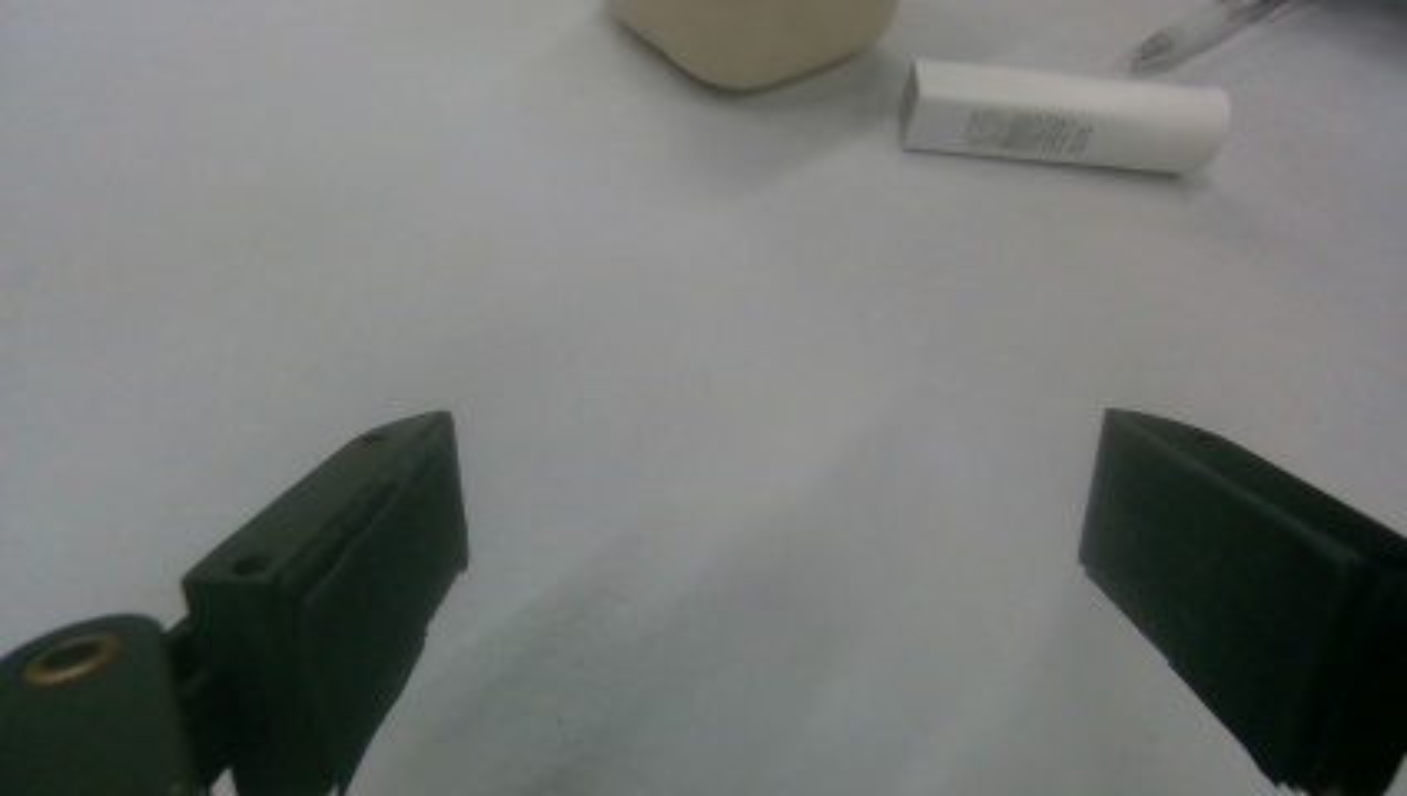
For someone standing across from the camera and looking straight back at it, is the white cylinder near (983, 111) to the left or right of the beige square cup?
left
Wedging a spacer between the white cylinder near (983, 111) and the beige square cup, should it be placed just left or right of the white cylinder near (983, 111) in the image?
left
